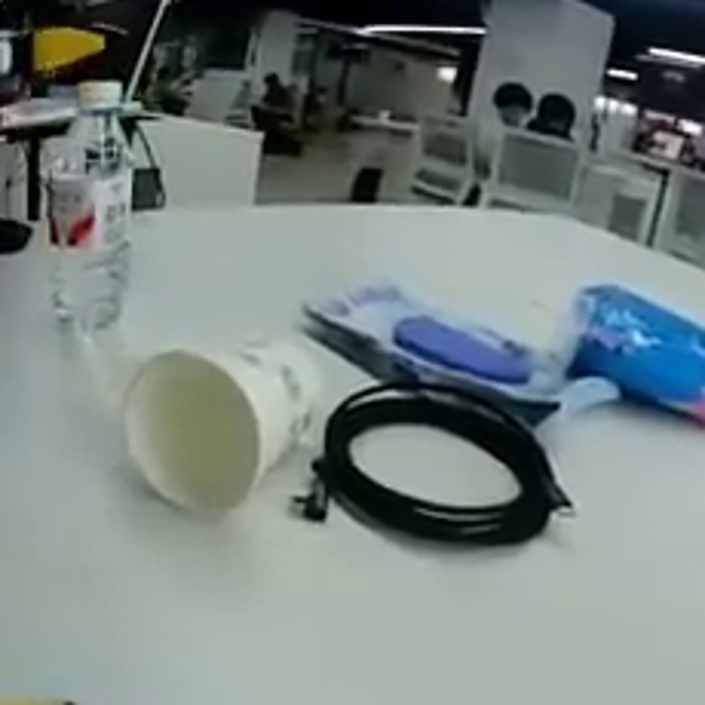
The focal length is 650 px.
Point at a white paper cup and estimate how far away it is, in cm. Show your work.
Pixel: (216, 418)
Endpoints: (218, 349), (224, 514)
Apparent size = √((224 − 218)² + (514 − 349)²) = 165 px
Real size ≈ 7.2 cm
Distance from the camera = focal length × real size / apparent size = 650 × 7.2 / 165 = 28.4 cm
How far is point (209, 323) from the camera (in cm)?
46.3
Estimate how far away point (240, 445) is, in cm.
26.7
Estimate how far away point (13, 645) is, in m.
0.185
